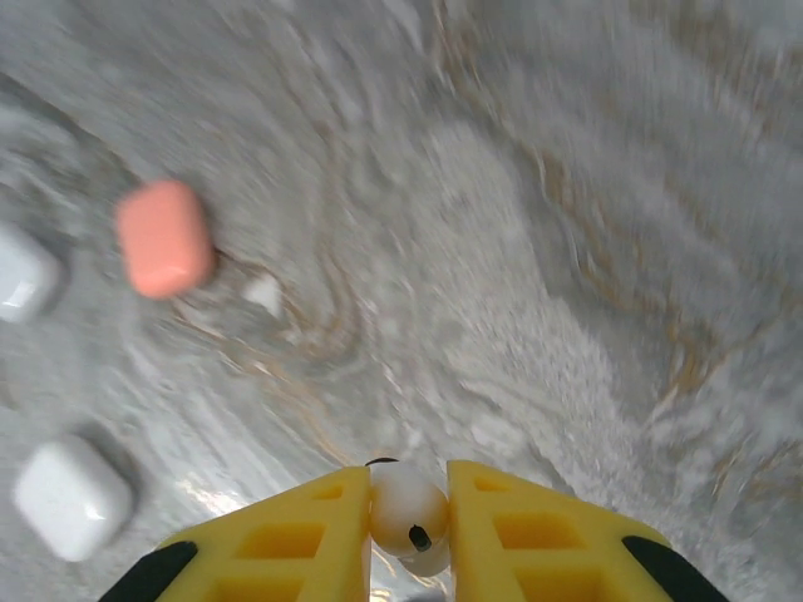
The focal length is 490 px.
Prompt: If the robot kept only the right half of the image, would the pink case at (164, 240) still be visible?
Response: No.

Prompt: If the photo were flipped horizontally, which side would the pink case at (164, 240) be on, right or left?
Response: Right.

